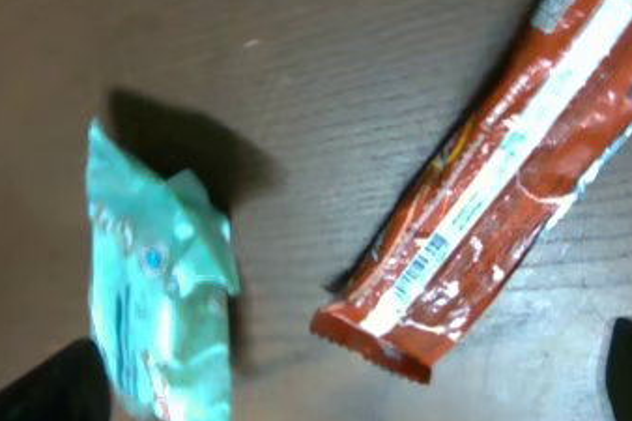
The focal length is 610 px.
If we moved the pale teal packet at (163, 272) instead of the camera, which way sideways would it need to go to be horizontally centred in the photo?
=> right
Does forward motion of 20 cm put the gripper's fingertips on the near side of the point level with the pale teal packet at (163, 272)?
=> no
